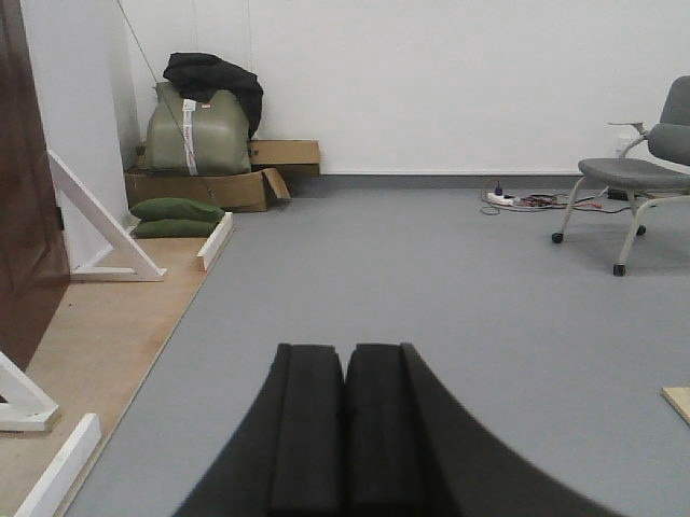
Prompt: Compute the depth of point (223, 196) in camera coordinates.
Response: It's roughly 3.21 m from the lens.

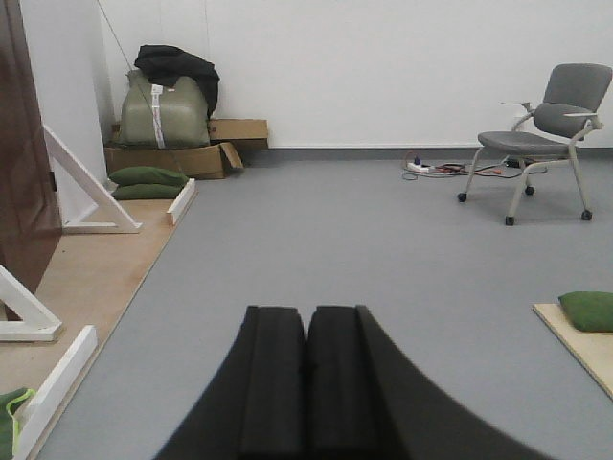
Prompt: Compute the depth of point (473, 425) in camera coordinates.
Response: It's roughly 0.08 m from the lens.

